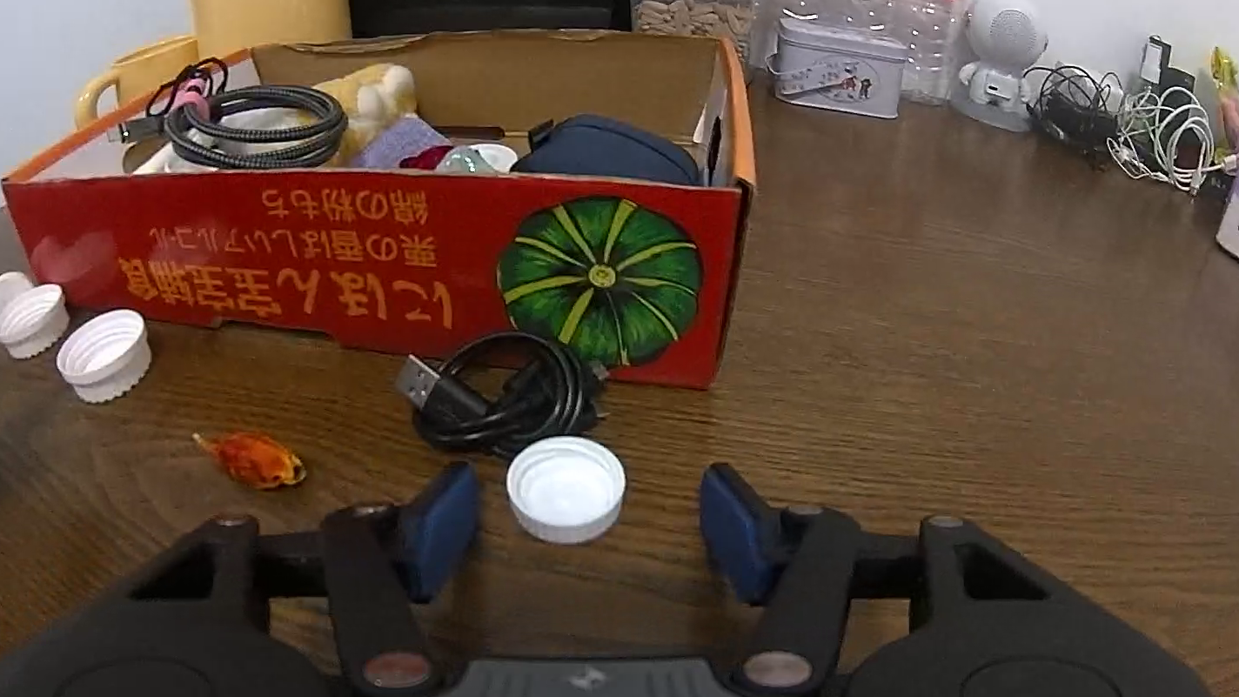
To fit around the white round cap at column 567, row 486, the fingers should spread 3.0 centimeters.
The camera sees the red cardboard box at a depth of 18.9 centimeters.
